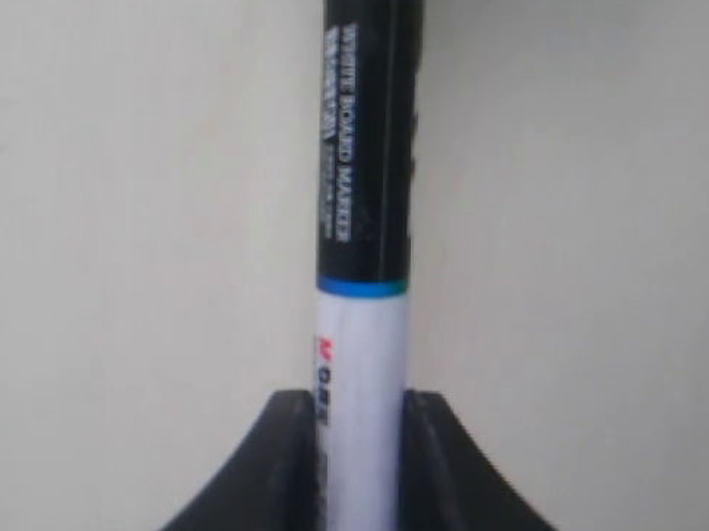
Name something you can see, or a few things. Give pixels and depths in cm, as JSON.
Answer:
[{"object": "marker", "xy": [363, 227], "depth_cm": 9.5}]

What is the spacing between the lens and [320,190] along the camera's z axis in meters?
0.099

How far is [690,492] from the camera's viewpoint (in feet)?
0.492

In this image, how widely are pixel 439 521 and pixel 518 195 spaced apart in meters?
0.073

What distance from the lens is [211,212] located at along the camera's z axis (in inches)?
5.76

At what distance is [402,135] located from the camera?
94 millimetres

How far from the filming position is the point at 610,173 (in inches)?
5.25

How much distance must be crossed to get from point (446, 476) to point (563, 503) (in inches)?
3.09

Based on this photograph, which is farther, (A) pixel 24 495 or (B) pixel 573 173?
(A) pixel 24 495

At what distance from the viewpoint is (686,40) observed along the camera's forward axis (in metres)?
0.125

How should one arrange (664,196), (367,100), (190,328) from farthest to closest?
(190,328), (664,196), (367,100)

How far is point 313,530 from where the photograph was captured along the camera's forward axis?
0.109m

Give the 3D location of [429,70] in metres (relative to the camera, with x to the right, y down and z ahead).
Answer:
(0.014, -0.036, 0.132)

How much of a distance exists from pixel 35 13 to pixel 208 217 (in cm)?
5.0

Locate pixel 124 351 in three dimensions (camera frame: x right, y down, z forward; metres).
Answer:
(-0.050, 0.019, 0.159)

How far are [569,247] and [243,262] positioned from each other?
6.5 centimetres

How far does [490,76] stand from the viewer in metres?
0.131

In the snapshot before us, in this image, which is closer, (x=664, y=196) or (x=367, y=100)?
(x=367, y=100)
